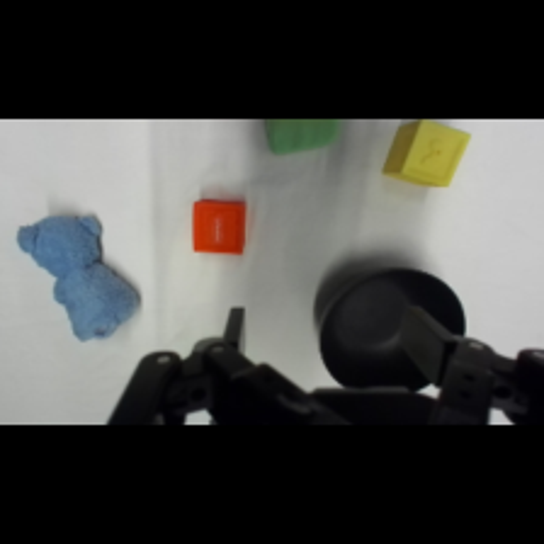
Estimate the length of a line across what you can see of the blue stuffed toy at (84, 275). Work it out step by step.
Physical size ≈ 14.1 cm
Edge pixels: (50, 219), (116, 327)
Size in the image = √((116 − 50)² + (327 − 219)²) = 127 px
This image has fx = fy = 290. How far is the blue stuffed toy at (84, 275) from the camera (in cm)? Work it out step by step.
Depth = focal length × physical size / size in the image = 290 × 14.1 / 127 = 32.2 cm
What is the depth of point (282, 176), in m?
0.358
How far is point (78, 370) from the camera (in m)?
0.433
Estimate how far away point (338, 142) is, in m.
0.348
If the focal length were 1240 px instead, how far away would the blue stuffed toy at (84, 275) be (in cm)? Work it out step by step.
Depth = focal length × physical size / size in the image = 1240 × 14.1 / 127 = 137.7 cm
